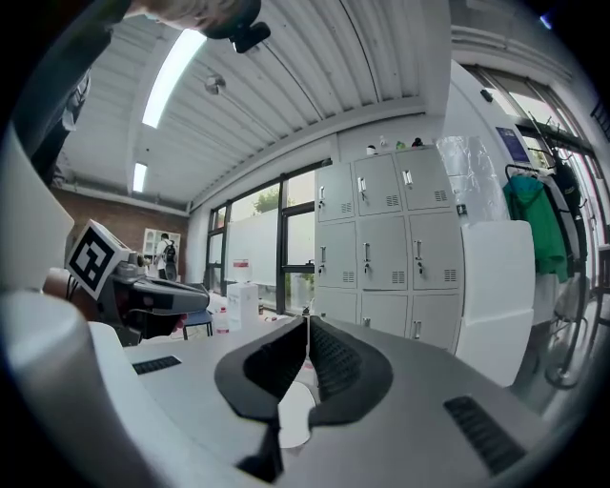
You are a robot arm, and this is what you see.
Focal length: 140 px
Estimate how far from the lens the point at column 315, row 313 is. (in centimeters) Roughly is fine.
Approximately 98 cm.
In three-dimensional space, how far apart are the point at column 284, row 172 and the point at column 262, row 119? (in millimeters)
Approximately 968 mm.
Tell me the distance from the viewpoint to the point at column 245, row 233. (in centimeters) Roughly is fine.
Approximately 286 cm.
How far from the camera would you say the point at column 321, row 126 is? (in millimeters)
Approximately 1627 mm.
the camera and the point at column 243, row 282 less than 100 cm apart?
No.
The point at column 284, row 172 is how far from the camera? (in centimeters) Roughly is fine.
Approximately 242 cm.
